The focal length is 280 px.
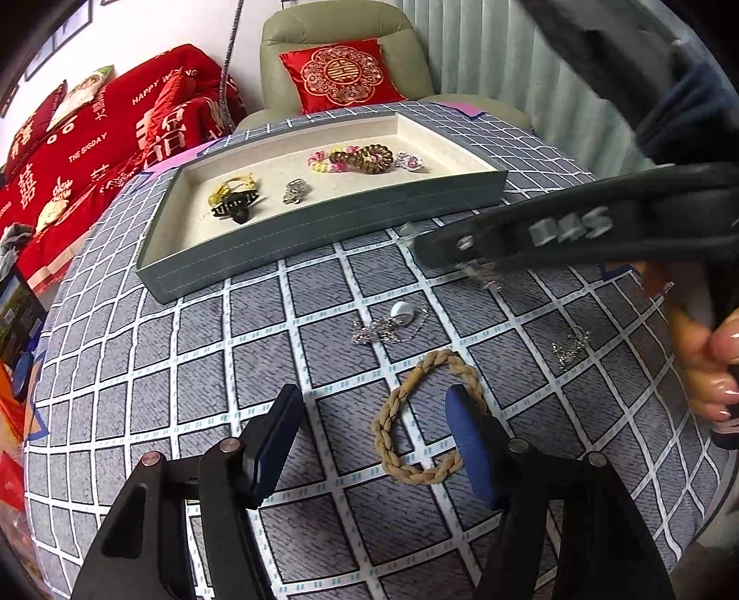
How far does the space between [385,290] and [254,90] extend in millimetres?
1644

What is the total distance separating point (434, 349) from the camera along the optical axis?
14.0 cm

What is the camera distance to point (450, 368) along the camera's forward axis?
0.426ft

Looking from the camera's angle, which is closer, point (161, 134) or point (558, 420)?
point (558, 420)

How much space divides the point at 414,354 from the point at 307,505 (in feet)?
0.285

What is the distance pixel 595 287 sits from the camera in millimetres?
162

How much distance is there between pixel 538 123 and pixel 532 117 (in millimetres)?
34

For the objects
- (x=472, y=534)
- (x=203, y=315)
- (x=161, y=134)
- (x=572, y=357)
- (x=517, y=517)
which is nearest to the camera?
(x=517, y=517)

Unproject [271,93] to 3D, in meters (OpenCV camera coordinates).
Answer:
(-0.420, -0.924, 0.861)

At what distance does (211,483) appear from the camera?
5.5 cm

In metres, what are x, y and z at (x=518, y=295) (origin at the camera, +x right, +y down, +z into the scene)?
(0.090, -0.013, 0.159)

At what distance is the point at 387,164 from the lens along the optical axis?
9.59 inches

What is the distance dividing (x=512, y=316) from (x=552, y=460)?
0.101 metres

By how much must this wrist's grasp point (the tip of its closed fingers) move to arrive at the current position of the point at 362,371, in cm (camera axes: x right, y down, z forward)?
(-0.5, -0.8, 0.3)

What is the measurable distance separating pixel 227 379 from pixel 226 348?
1.9 cm

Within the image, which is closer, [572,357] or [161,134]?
[572,357]

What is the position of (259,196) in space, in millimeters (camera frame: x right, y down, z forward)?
(-104, -110, 231)

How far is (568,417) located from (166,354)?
227 mm

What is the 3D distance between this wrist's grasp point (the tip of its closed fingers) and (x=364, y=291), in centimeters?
5.9

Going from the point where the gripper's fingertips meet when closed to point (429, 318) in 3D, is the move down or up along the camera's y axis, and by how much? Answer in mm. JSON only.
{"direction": "up", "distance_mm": 34}

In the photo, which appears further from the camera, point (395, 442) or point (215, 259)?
point (215, 259)

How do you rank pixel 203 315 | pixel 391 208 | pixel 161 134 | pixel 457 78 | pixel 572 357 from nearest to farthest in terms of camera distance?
pixel 572 357 < pixel 203 315 < pixel 391 208 < pixel 161 134 < pixel 457 78

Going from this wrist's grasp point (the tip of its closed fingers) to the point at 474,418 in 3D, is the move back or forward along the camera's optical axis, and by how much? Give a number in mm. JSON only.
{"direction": "back", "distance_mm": 43}

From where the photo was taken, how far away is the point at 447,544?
0.085m

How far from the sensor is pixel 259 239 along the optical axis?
162 millimetres

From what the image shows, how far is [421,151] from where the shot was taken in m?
0.290

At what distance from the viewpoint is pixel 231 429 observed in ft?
0.378
